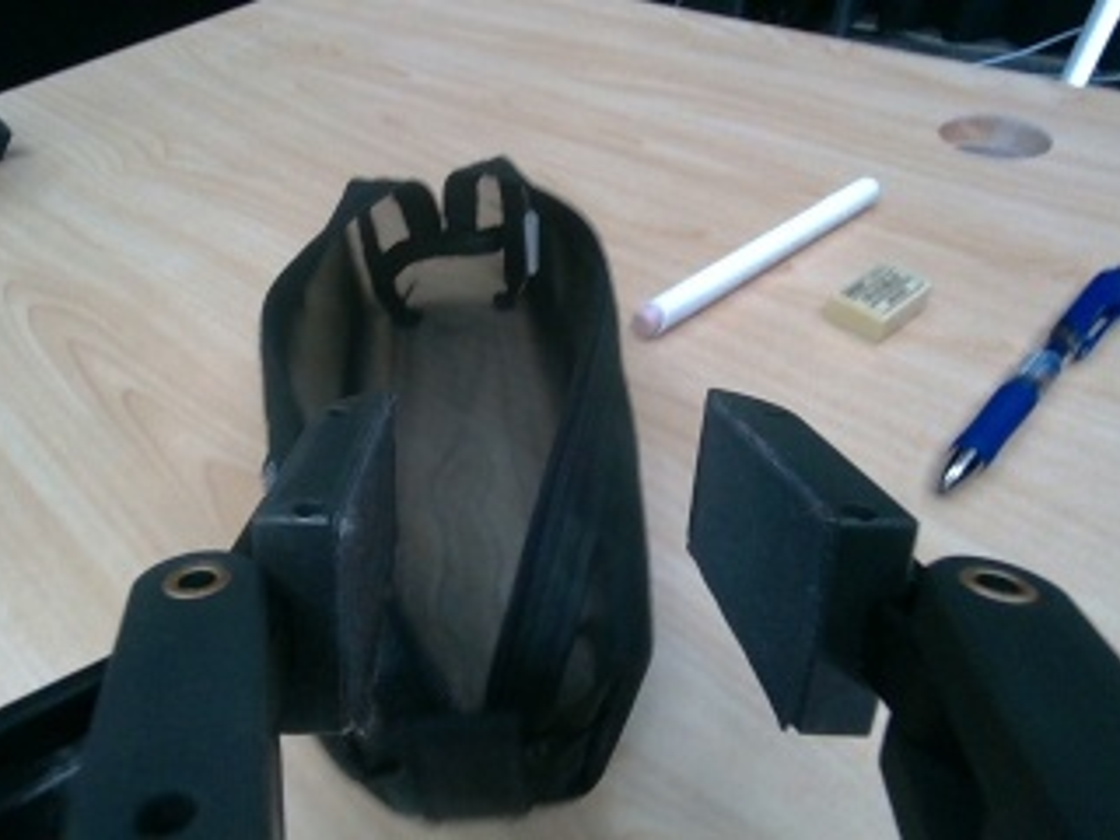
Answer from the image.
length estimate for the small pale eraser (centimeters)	3.5
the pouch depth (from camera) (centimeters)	31.2
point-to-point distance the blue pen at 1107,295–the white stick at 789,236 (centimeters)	11.1
